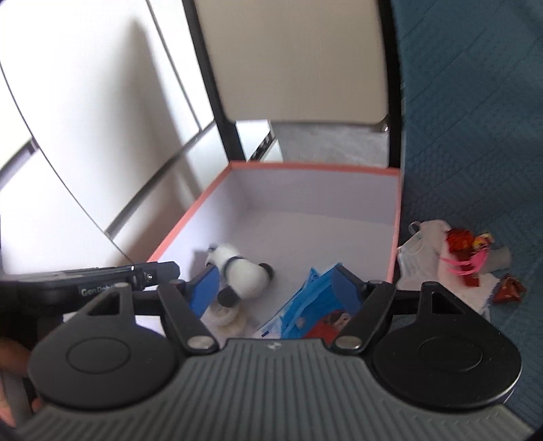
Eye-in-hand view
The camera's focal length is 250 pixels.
Q: Depth estimate for the spot at pixel (223, 45), please. Report lengths in centimeters. Just the number.
A: 36.2
Q: Point to a white cloth.
A: (428, 258)
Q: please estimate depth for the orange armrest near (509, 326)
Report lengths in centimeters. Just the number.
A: Orange armrest not found
Q: How far apart are the spot at pixel (229, 118) and the spot at pixel (339, 419) in real space, point to point (centimeters)? Just the number.
A: 49.4
Q: Find the box and give the pixel.
A: (312, 166)
Q: the depth at the blue packet near (312, 305) (centimeters)? Just the number.
A: 30.2
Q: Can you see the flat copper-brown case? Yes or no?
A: No
